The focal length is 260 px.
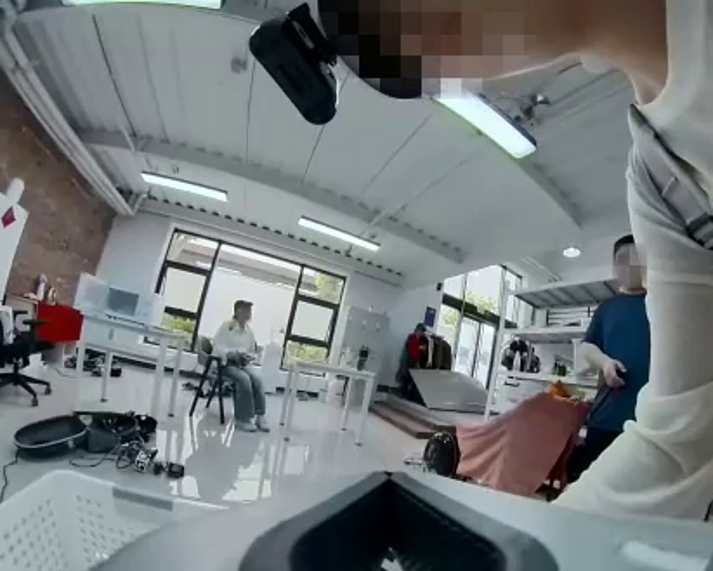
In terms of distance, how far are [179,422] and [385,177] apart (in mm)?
3206

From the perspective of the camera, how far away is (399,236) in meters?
3.793

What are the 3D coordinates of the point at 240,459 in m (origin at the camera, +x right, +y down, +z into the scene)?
(-0.860, 1.178, 1.525)

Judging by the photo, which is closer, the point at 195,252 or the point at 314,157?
the point at 314,157

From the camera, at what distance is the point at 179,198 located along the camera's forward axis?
422.9cm

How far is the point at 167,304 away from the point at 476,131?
17.578 feet

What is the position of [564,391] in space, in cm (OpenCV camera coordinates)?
(110.7, 52.0, 105.9)

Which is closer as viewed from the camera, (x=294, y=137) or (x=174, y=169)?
(x=294, y=137)

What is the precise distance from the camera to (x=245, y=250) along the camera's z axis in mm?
5033

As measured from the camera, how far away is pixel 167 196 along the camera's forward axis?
165.31 inches

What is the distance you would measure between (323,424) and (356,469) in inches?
49.71

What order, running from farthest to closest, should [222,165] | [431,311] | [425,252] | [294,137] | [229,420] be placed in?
[431,311] → [425,252] → [222,165] → [294,137] → [229,420]

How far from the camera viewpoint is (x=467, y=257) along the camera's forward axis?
411.6 centimetres

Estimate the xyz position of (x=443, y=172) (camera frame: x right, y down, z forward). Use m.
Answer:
(0.866, -1.197, 2.615)

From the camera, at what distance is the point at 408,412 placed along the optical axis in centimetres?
384.3

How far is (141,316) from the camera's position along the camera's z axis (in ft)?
5.722

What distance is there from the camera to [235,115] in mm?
2402

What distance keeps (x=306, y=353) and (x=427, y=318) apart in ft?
9.175

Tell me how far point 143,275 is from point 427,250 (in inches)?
193.74

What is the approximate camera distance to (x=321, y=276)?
17.686 ft

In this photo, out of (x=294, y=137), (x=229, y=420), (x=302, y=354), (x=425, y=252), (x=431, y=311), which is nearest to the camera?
(x=229, y=420)

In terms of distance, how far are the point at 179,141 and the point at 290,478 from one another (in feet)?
12.210
